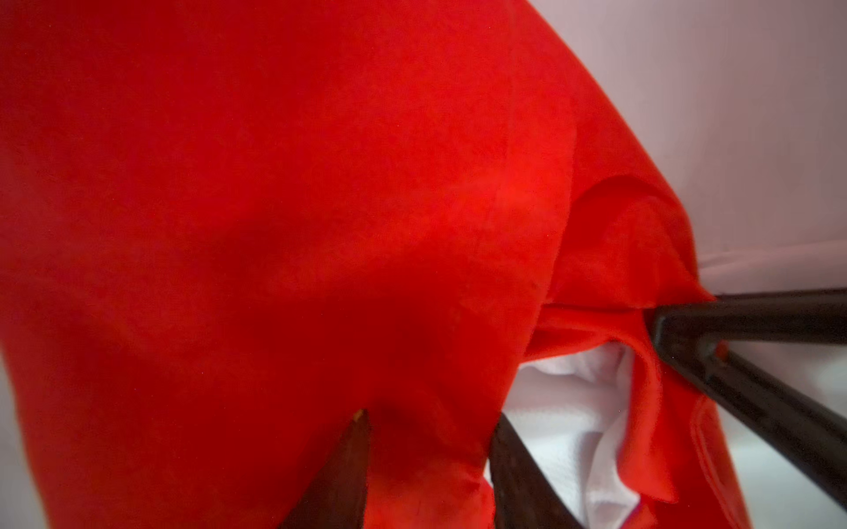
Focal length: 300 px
### Is the arm lined up on the red hood at 275,229, give or take 3.5 cm?
[1] No
[2] Yes
[1]

### What's the approach distance from the fingertips to the red hood at 275,229?
[1] 5.3 cm
[2] 2.7 cm
[2]

